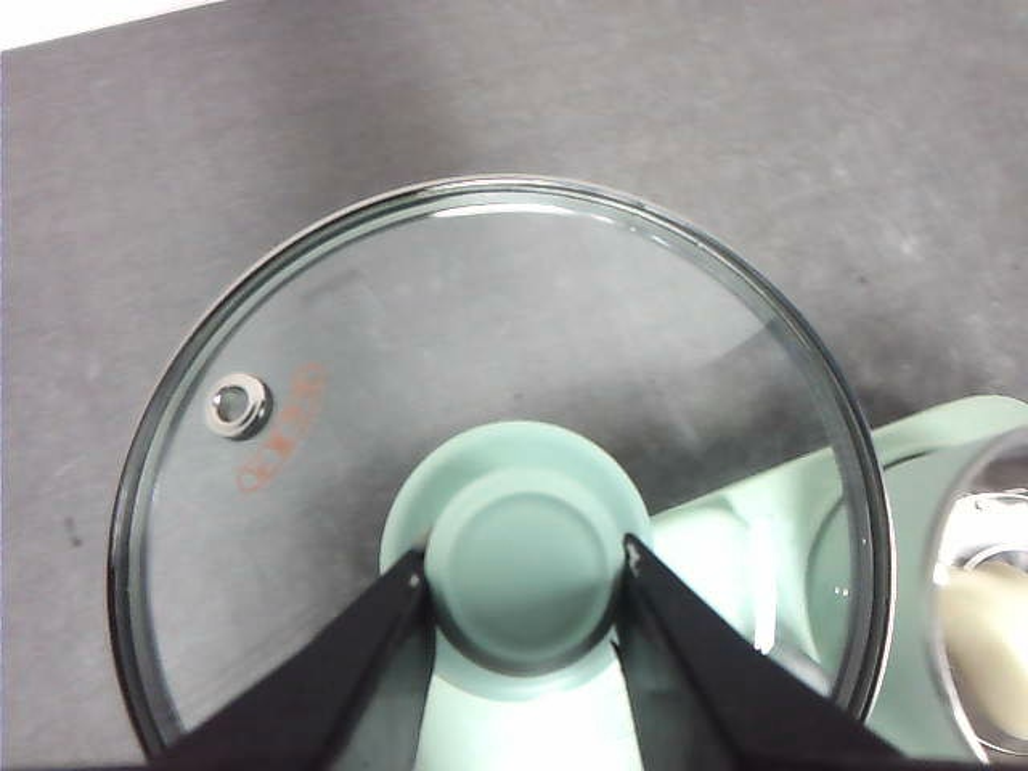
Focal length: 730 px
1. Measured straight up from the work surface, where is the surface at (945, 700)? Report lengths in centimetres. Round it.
Its height is 14 centimeters.
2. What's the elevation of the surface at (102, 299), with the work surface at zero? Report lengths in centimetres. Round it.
It's 0 centimeters up.
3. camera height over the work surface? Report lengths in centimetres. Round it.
The camera is at 39 centimeters.
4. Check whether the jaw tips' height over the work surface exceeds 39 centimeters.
No.
